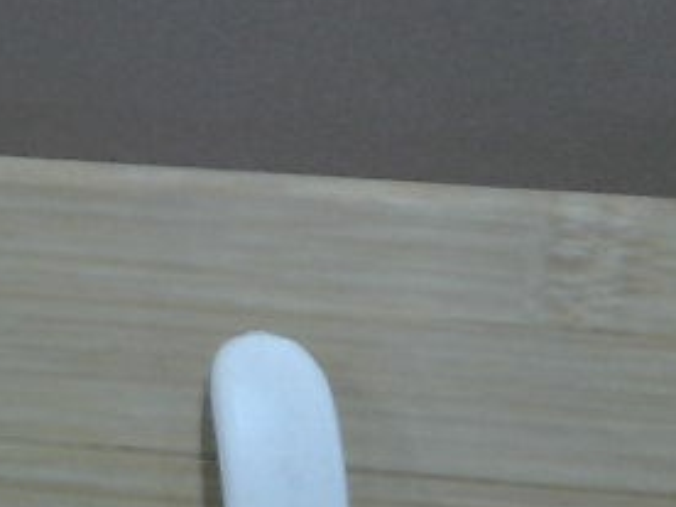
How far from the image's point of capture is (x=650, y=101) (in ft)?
0.611

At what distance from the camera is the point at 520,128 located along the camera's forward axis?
0.185 metres

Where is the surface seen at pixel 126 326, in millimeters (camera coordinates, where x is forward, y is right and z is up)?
(166, -31, -11)

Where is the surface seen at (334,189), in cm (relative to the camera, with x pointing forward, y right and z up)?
(16.8, -0.1, 0.9)

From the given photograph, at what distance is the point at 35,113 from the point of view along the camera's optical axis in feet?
0.589

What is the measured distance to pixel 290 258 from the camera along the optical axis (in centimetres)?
16.7

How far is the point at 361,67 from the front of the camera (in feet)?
0.600

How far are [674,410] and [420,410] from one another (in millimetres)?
36

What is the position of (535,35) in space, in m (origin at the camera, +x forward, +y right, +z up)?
(0.184, 0.032, 0.035)

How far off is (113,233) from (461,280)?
0.051m

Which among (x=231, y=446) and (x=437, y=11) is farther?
(x=437, y=11)

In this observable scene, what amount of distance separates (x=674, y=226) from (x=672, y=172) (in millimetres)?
19

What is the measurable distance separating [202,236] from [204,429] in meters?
0.028

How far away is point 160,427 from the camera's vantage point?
16.7 cm

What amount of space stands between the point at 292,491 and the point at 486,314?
0.133 ft

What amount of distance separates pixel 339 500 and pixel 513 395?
34mm

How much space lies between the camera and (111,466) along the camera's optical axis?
16.7cm

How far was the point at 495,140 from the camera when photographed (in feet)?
0.607

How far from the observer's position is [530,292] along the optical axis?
0.170m

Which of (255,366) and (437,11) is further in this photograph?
(437,11)

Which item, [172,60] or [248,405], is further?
[172,60]
